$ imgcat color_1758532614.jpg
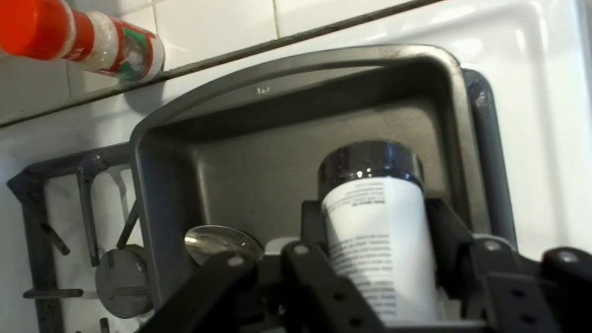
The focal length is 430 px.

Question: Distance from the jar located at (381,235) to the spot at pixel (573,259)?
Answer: 2.1 inches

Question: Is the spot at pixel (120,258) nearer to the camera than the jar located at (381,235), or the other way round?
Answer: The jar located at (381,235)

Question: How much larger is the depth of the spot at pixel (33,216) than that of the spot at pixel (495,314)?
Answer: 13.7 inches

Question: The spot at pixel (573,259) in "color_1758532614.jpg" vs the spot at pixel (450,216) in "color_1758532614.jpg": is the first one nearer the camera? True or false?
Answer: True

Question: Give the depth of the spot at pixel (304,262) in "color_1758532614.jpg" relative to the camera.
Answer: 4.6 inches

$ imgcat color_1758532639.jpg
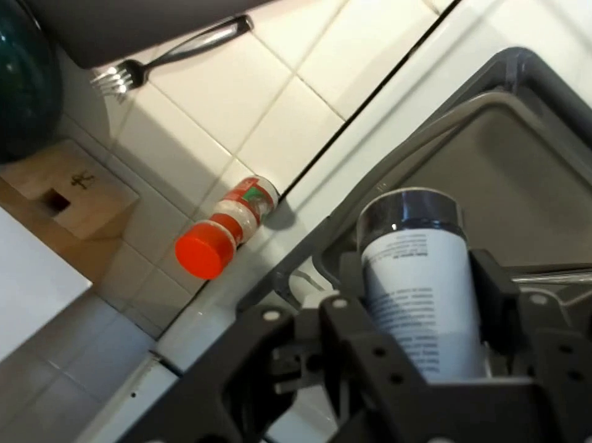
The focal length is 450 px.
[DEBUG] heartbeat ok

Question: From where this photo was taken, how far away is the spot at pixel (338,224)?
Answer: 14.2 inches

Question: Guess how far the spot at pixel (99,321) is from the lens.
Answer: 27.3 inches

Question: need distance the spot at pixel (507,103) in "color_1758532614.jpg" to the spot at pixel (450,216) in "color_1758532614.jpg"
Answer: 6.0 inches

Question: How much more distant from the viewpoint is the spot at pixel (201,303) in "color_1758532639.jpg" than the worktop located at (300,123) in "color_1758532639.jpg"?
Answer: 8.4 inches

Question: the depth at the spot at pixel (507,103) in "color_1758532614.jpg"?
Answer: 10.5 inches

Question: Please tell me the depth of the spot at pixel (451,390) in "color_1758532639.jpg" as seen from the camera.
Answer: 3.6 inches

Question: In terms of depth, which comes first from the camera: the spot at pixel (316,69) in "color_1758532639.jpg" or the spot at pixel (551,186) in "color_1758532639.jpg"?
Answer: The spot at pixel (551,186) in "color_1758532639.jpg"

